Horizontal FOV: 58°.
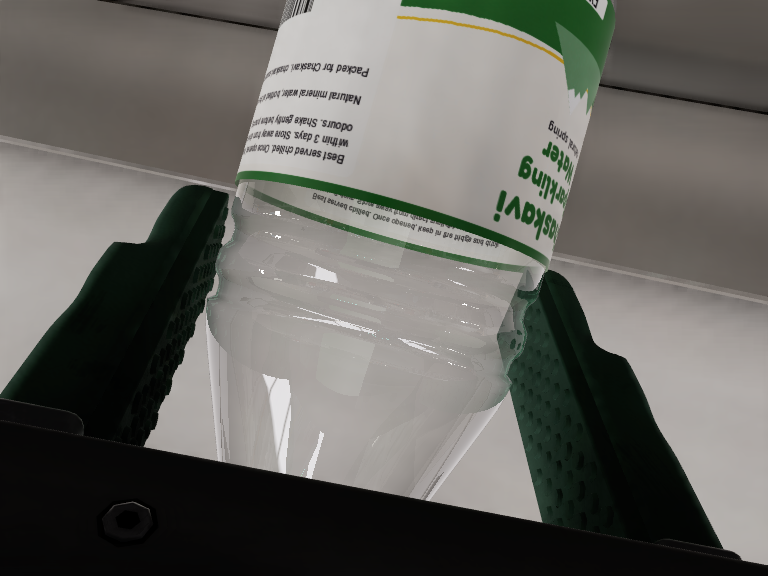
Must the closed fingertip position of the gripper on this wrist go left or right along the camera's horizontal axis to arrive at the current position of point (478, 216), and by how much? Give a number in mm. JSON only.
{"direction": "right", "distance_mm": 18}

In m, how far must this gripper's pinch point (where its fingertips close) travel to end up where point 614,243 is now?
0.225

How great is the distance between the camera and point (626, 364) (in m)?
0.126

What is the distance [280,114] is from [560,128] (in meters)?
0.049

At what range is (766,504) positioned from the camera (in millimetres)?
353

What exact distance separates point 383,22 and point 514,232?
4.0cm

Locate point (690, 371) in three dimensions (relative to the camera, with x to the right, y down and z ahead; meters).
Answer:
(0.160, 0.043, 0.361)

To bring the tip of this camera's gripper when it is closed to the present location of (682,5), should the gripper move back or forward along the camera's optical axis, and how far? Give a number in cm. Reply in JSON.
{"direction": "forward", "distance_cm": 10.1}

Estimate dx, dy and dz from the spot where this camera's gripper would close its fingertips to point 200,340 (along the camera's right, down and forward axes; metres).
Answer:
(-0.104, 0.035, 0.250)

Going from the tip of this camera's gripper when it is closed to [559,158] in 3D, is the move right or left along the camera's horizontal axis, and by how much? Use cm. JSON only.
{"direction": "right", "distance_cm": 3.4}

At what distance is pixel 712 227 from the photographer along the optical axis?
33.7 cm

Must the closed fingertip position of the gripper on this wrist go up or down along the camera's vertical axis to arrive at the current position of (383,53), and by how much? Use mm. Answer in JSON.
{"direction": "up", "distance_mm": 33}

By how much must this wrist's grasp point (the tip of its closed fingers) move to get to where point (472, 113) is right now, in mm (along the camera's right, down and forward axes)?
(17, -24, -42)

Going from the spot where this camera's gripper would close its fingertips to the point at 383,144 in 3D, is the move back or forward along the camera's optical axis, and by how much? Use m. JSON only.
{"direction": "back", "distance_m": 0.042}

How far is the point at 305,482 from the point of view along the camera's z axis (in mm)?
65

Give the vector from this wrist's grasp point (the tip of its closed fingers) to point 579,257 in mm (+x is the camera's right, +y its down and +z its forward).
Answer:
(101, -11, 194)

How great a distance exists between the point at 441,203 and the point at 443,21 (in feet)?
0.095

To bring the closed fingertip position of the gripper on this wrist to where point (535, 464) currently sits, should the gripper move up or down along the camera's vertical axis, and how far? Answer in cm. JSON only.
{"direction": "down", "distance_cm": 3.6}

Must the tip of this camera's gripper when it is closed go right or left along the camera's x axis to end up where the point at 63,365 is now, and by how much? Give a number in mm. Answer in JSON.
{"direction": "left", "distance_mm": 37}

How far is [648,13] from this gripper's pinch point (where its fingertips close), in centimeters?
18.3
